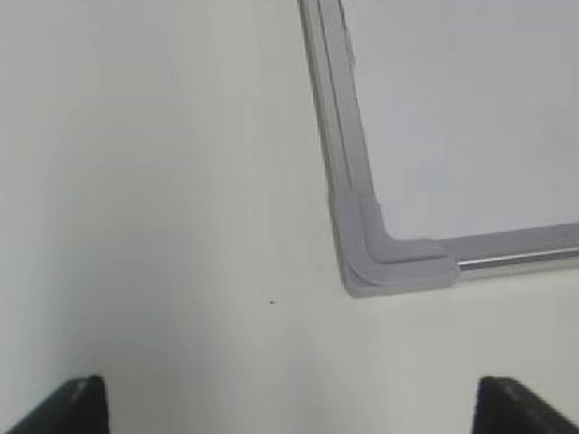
**Question:** depth from camera for the surface at [117, 87]
**Answer:** 14.5 inches

**Question:** In this image, is the surface at [381, 49] over 10 inches away from the camera? (Y/N)
**Answer:** Y

**Question:** How far into the scene is the surface at [175, 220], counting from the camera?
**Answer:** 13.4 inches

**Question:** Would the surface at [126, 205] be more than 9.1 inches from the camera in this shot? (Y/N)
**Answer:** Y

**Question:** How far does the surface at [36, 42] lie from the point of view of this shot?
**Answer:** 15.0 inches

